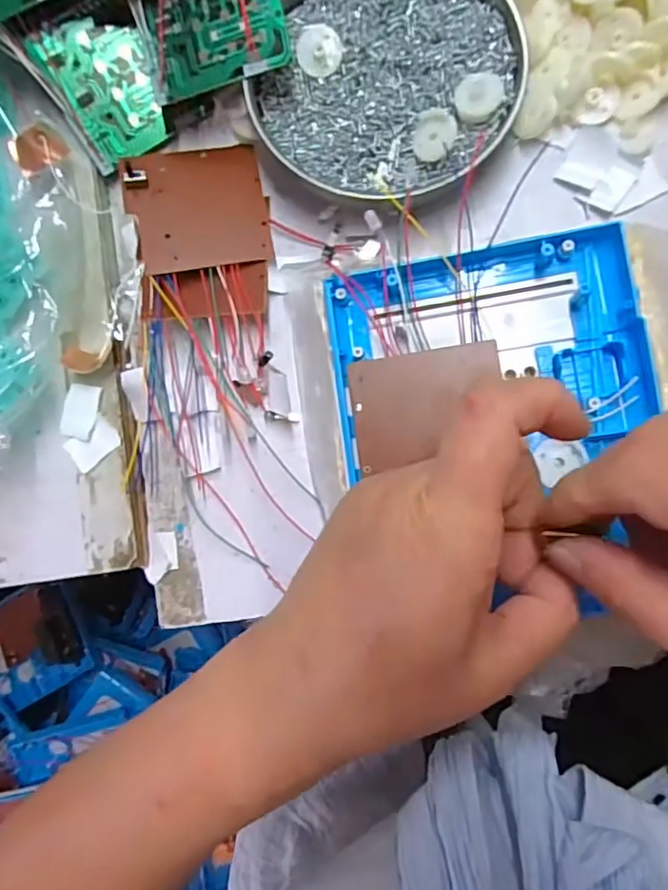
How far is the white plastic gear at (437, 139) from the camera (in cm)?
29.5
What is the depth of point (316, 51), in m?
0.30
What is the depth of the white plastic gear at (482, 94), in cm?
28.8
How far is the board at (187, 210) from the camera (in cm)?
31.6
